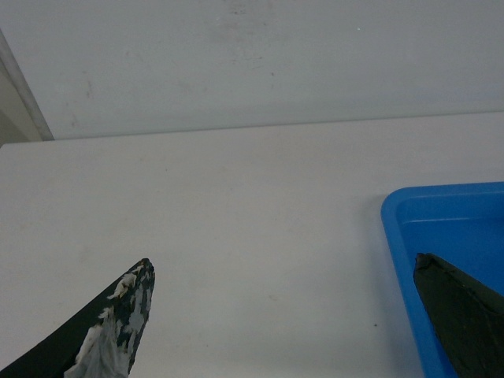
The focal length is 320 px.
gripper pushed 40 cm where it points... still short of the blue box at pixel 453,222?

no

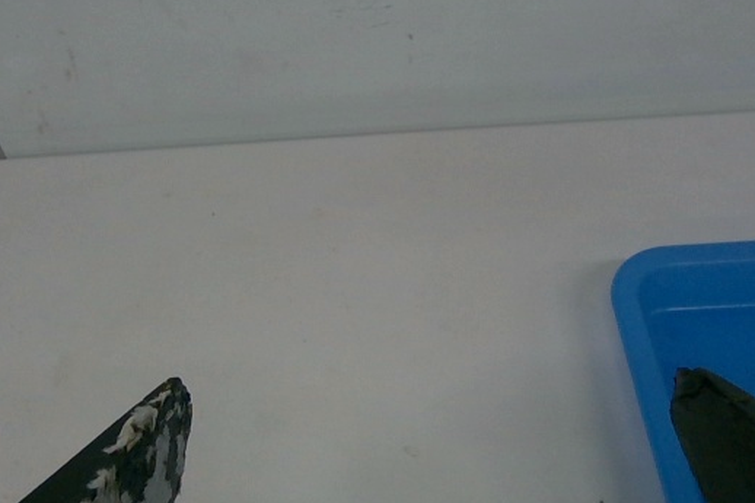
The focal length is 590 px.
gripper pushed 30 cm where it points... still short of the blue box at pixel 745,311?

no

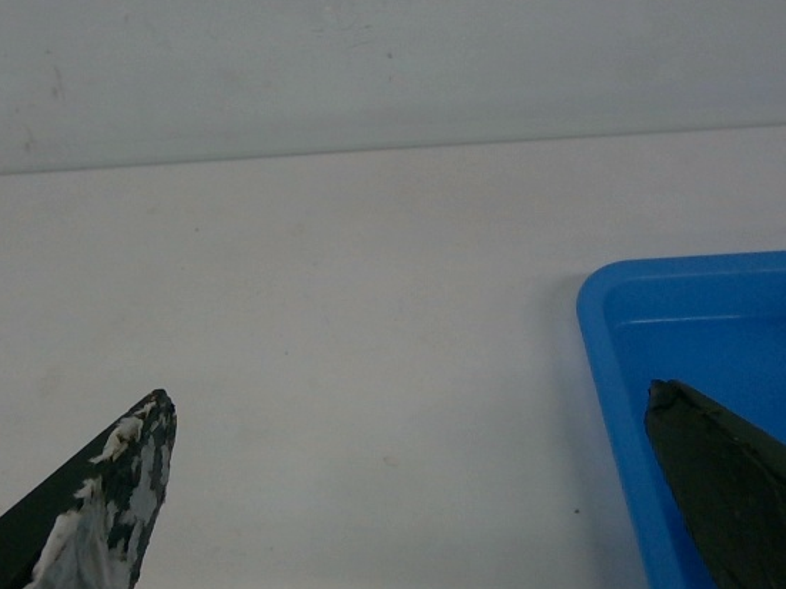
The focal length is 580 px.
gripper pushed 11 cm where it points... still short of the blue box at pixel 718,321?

yes

